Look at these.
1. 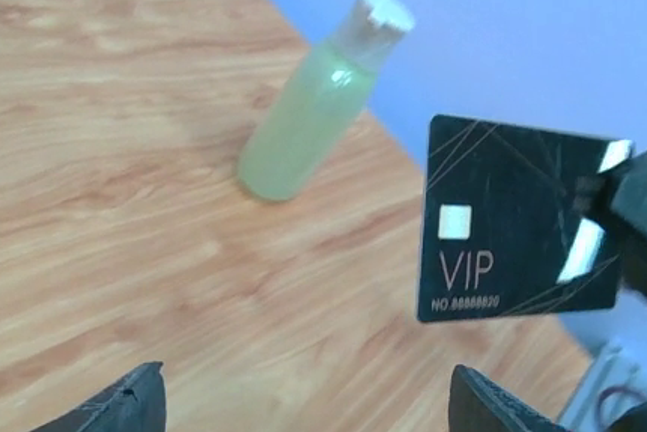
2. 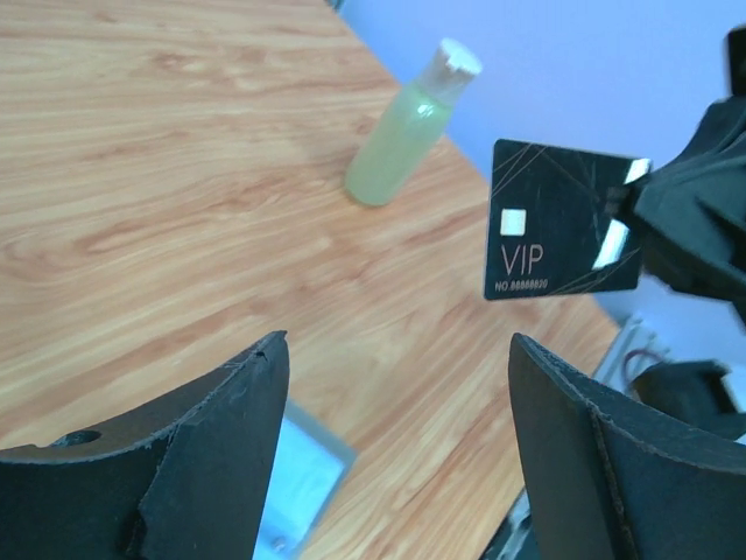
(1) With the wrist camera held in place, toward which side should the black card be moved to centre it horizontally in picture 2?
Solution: left
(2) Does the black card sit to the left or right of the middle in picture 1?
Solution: right
